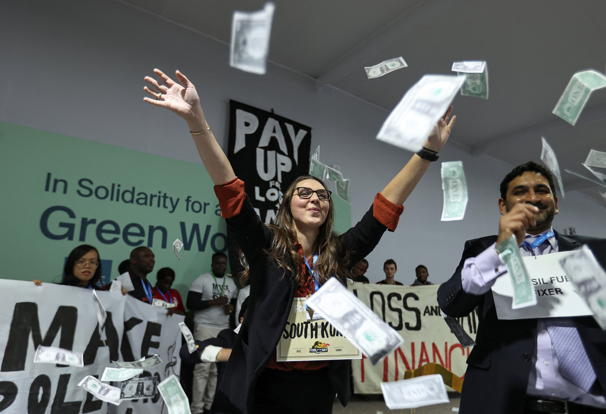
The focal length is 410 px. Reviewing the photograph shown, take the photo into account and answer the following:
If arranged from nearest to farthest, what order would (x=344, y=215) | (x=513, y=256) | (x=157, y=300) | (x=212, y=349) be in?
(x=513, y=256), (x=212, y=349), (x=157, y=300), (x=344, y=215)

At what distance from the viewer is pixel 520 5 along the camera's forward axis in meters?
4.96

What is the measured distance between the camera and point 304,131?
19.9 ft

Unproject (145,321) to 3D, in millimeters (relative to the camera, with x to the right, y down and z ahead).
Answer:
(-1215, 882, 3123)

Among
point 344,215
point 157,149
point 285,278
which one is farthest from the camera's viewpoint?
point 344,215

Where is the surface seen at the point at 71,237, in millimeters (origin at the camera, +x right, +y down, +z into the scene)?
(-2293, 299, 4008)

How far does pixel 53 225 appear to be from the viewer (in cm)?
392

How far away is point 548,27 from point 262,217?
4.49 m

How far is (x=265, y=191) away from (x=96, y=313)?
293 cm

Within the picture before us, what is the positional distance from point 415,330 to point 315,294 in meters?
4.38

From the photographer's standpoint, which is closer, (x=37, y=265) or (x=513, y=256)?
(x=513, y=256)

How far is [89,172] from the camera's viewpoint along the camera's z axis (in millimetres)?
4223

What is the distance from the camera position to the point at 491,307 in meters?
1.23

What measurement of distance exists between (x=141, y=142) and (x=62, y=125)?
80cm

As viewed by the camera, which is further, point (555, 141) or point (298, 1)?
point (555, 141)

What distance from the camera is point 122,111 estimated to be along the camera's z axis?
182 inches

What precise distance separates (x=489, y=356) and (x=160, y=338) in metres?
2.67

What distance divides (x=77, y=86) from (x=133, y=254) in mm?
1953

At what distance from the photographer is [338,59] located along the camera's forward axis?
602cm

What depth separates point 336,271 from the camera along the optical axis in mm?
1342

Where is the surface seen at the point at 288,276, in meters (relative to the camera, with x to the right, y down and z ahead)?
(-0.05, 0.22, 1.28)

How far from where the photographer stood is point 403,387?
4.01ft

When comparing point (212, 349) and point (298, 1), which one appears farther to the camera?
point (298, 1)
